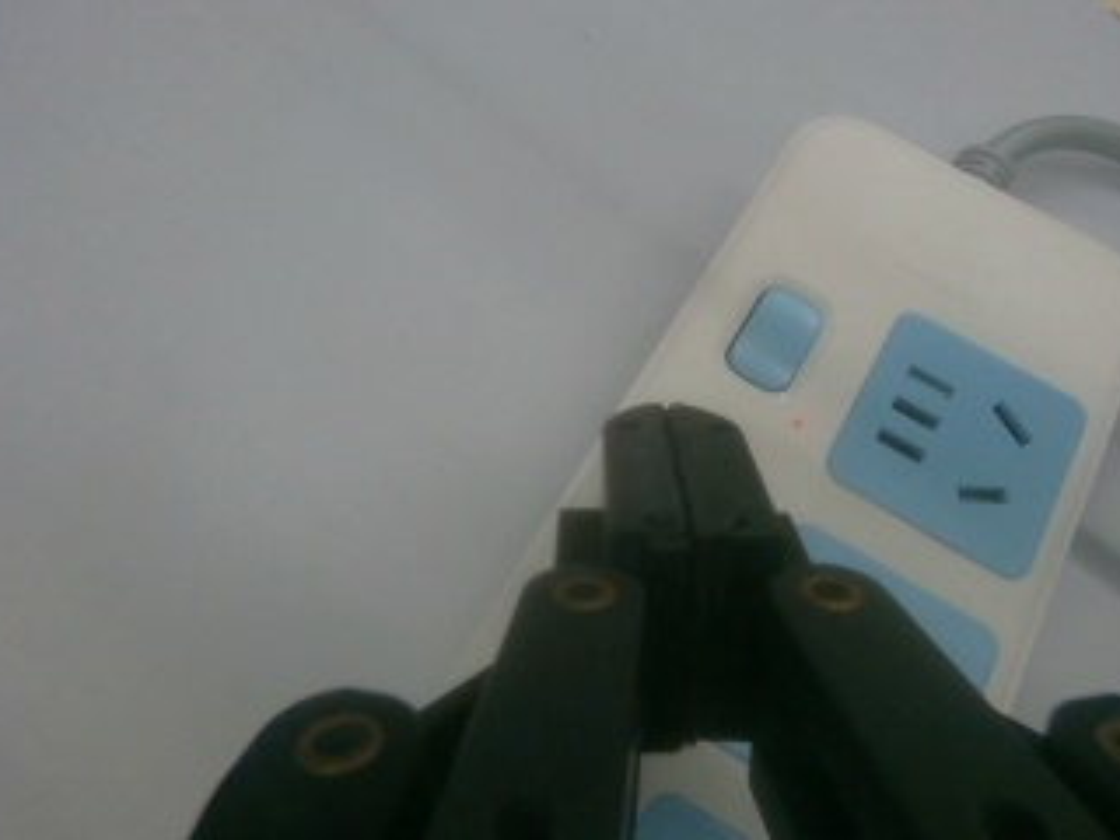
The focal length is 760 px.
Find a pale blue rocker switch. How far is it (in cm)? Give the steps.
Position in the image: (778, 337)
Edges: (745, 322), (806, 357)
Span in the image = √((806 - 745)² + (357 - 322)²) = 70 px
Physical span ≈ 1.1 cm
Distance = focal length × physical span / span in the image = 760 × 1.1 / 70 = 11.9 cm
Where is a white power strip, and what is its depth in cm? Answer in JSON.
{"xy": [908, 351], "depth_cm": 12.5}
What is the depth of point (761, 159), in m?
0.17
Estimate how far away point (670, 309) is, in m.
0.16
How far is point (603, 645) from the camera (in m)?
0.06
